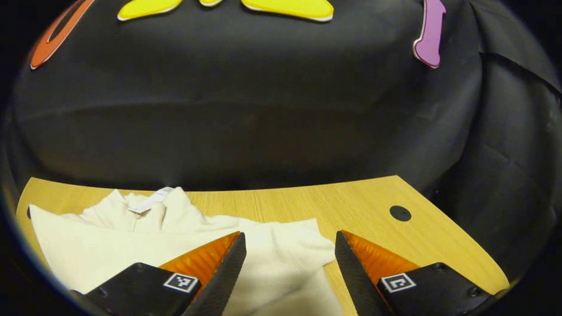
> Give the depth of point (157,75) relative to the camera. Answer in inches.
8.1 in
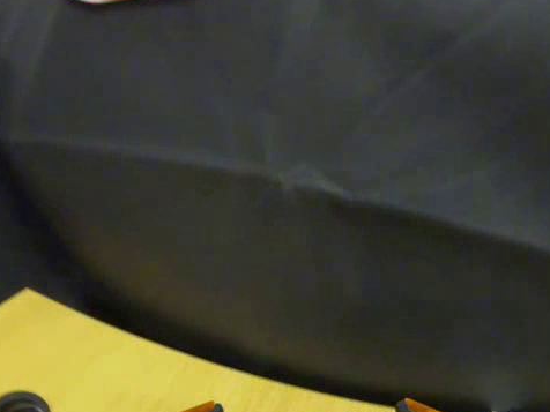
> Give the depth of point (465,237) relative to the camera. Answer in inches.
7.5 in
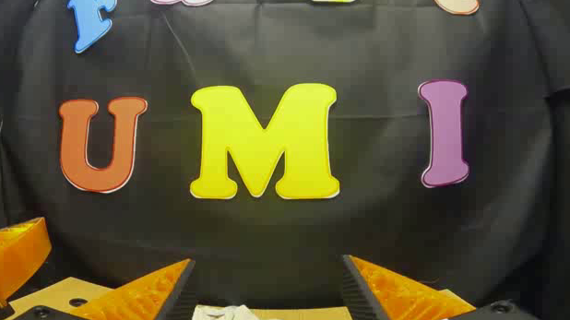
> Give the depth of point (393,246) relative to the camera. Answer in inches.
27.3 in
